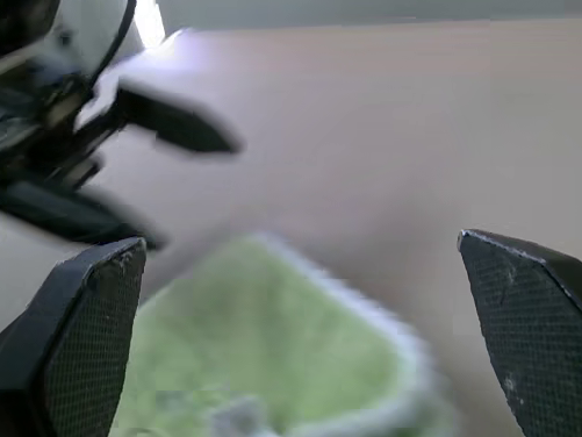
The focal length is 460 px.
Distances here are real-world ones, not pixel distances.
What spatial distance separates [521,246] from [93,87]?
202 millimetres

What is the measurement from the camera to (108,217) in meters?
0.17

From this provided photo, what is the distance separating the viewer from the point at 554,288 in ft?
0.24

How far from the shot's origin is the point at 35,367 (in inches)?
2.20

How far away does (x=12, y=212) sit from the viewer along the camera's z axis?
17.8 centimetres

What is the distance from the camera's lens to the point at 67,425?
61mm

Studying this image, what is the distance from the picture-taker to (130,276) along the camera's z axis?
0.09 m

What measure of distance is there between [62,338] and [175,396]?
0.520ft

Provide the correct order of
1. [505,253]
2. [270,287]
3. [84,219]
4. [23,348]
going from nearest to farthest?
[23,348], [505,253], [84,219], [270,287]

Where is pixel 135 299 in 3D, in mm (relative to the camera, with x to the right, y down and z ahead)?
(-33, 17, 96)

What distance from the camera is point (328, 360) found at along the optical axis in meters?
0.20

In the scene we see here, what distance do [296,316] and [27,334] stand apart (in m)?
0.17

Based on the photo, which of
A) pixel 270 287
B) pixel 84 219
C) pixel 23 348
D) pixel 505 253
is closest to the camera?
pixel 23 348

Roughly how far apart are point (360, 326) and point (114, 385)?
0.14 m

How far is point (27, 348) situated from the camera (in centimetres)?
5.8

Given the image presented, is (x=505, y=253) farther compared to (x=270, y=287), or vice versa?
(x=270, y=287)

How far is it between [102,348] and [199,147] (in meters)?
0.18

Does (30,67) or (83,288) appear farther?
(30,67)

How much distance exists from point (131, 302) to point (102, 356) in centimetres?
2.0

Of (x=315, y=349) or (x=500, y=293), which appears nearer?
(x=500, y=293)

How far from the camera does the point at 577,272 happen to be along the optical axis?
75mm

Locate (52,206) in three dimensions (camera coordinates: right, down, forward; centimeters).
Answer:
(-9.4, -0.5, 17.5)

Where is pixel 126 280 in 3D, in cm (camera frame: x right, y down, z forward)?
(-3.3, 1.3, 9.0)
